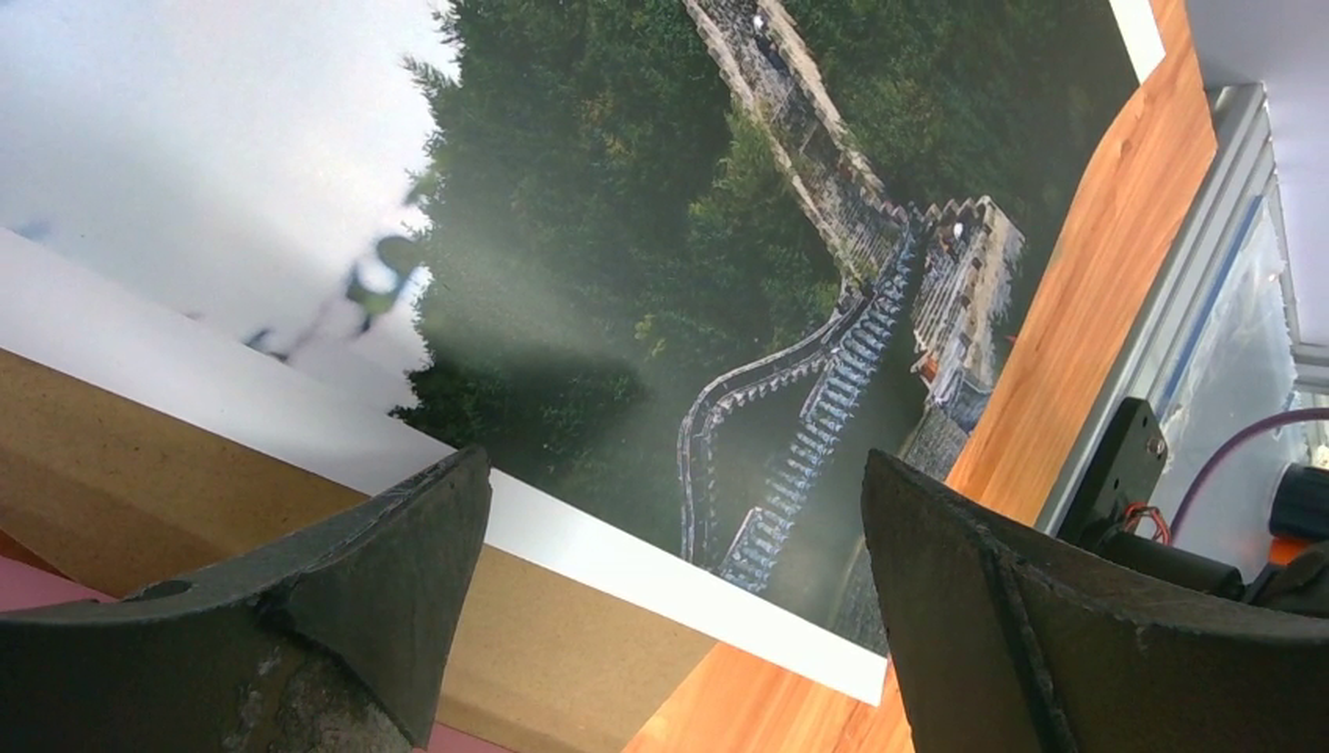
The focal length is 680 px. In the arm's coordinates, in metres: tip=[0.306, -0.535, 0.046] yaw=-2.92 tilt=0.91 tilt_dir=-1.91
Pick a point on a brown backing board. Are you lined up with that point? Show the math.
Brown backing board: at (204, 471)
Where the gripper would land if lowered vertically: (612, 437)
Offset right in the picture ≈ -0.084 m
Offset up in the picture ≈ 0.005 m (measured parallel to the ground, though from here the point appears below the landing spot)
Picture right, in the arm's axes = (cos(yaw), sin(yaw)) = (cos(-2.92), sin(-2.92)) = (-0.976, -0.220)
Picture up, in the arm's axes = (-sin(yaw), cos(yaw)) = (0.220, -0.976)
Move = offset right · picture right + offset up · picture up = -0.084 · (-0.976, -0.220) + 0.005 · (0.220, -0.976) = (0.083, 0.014) m
Target = tip + move = (0.306, -0.535) + (0.083, 0.014) = (0.389, -0.521) m
Distance to move = √(0.083² + 0.014²) = 0.084 m
Lined up (within 0.02 m)? 0.084 ≥ 0.02, so no
